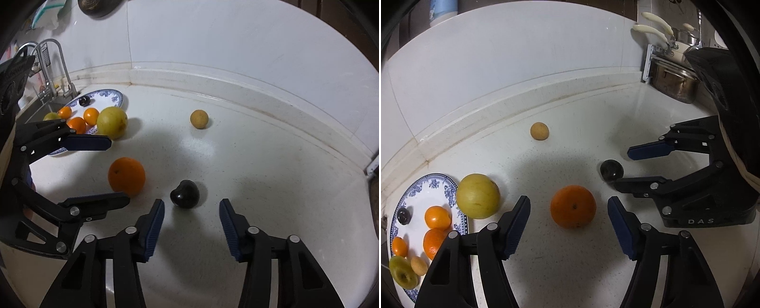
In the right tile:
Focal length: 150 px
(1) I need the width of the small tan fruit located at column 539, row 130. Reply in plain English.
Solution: About 29 millimeters.
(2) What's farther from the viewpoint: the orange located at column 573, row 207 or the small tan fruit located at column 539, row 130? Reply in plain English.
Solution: The small tan fruit is farther.
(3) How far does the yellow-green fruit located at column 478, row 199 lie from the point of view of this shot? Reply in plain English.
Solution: About 113 millimeters from the camera.
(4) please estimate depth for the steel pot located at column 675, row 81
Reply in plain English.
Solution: Looks like 328 millimeters.
